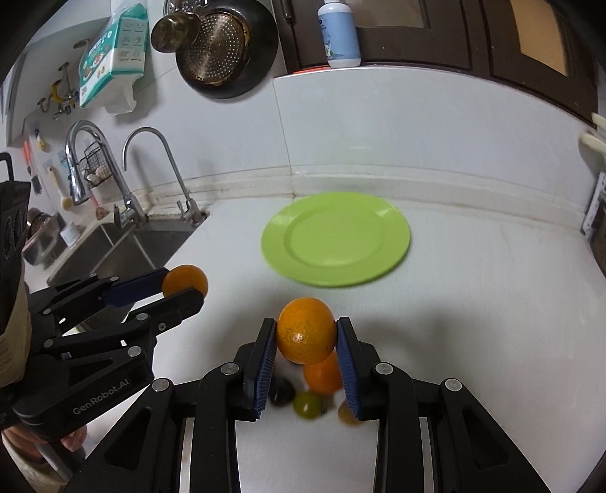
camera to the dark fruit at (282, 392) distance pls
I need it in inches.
The depth is 6.8 inches.
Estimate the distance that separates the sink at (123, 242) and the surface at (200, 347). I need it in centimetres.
Approximately 52.2 centimetres.
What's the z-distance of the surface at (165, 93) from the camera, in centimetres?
Close to 39.7 centimetres.
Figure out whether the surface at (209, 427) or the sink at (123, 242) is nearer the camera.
The surface at (209, 427) is nearer.
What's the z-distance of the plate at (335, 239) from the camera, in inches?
Roughly 13.6 inches from the viewpoint.
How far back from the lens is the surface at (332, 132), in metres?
Looks like 0.385 metres.
